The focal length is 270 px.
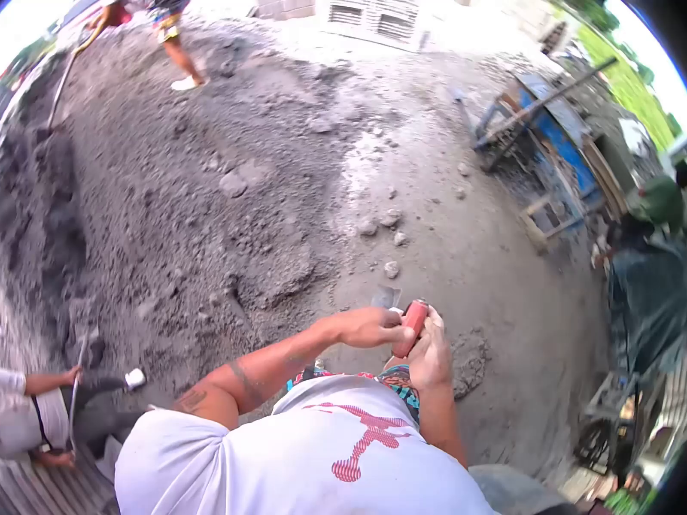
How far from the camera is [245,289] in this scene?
142.6cm

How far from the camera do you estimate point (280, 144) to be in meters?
1.560

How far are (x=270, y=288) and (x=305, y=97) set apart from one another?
4.927 feet

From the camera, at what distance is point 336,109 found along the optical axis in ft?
6.189

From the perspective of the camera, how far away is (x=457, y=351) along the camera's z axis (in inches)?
60.84

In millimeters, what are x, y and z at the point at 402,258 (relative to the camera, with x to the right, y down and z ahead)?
(389, 7, 1729)

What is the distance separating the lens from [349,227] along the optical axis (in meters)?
1.696

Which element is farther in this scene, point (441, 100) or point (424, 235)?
point (441, 100)

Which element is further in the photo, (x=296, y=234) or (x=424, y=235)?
(x=424, y=235)

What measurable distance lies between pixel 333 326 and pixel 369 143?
1.847m

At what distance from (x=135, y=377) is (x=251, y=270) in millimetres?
1187

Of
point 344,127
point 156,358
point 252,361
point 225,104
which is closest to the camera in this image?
point 252,361

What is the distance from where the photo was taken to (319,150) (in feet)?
5.743

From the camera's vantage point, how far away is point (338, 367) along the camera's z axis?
1506 mm

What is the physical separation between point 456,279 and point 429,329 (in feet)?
4.781

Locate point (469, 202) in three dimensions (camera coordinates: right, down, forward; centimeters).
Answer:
(98.9, -43.3, 187.7)

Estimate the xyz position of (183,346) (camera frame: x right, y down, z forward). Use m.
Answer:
(-0.993, 0.555, 1.373)

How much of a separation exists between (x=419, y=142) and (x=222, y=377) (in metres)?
2.131

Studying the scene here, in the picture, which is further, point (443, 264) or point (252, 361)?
point (443, 264)

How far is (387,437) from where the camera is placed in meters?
0.251

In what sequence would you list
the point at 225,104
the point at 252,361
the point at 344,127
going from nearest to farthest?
1. the point at 252,361
2. the point at 225,104
3. the point at 344,127

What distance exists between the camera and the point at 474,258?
175.3 cm

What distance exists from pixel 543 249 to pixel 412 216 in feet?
4.249
